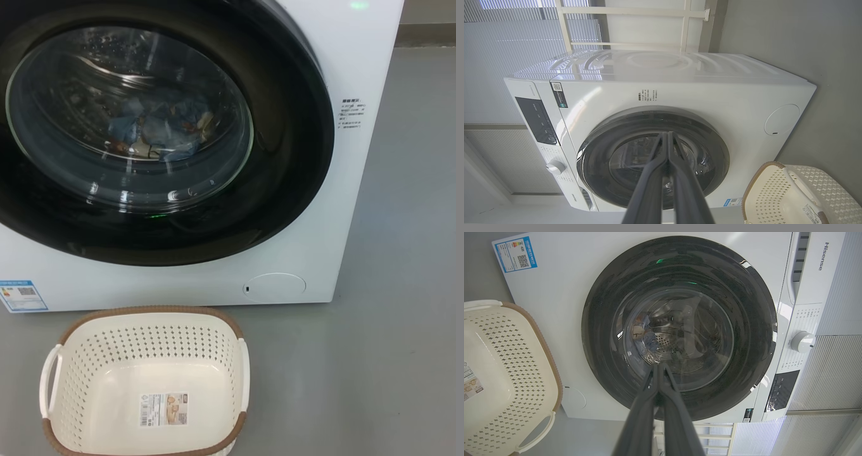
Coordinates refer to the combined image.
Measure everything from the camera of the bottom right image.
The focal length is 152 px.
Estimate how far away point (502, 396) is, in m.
0.36
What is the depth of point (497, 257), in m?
0.36
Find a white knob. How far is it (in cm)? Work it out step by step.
Pixel: (802, 341)
Endpoints: (798, 352), (806, 331)
Apparent size = sqrt((806 - 798)**2 + (352 - 331)**2) = 22 px
Physical size ~ 5.0 cm
Depth = focal length * physical size / apparent size = 152 * 5.0 / 22 = 34.5 cm
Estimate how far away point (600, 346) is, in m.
0.37
